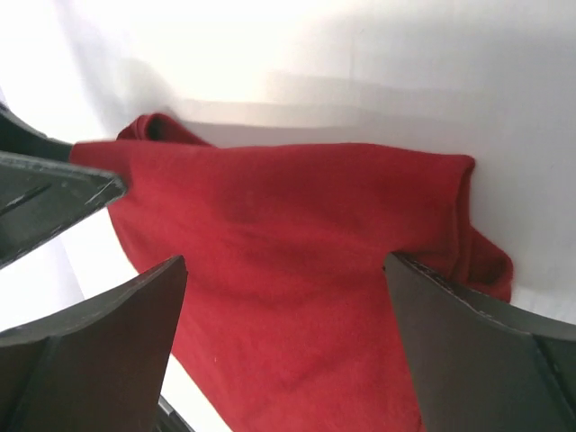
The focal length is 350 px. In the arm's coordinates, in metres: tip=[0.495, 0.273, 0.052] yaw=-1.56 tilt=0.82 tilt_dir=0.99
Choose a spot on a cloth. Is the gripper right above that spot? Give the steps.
Cloth: pixel (297, 271)
Going straight down, the gripper lands at: (311, 246)
Offset right in the image ~ -0.008 m
Offset up in the image ~ -0.018 m
Image right, in the arm's axes = (cos(yaw), sin(yaw)) = (cos(-1.56), sin(-1.56)) = (0.011, -1.000)
Image up, in the arm's axes = (-sin(yaw), cos(yaw)) = (1.000, 0.011)
Move = offset right * image right + offset up * image up = -0.008 * (0.011, -1.000) + (-0.018) * (1.000, 0.011) = (-0.018, 0.008) m
New position = tip + move = (0.495, 0.273) + (-0.018, 0.008) = (0.477, 0.281) m
Distance to move = sqrt((-0.018)**2 + 0.008**2) = 0.01970 m
Lined up (within 0.02 m)? 0.01970 < 0.02, so yes
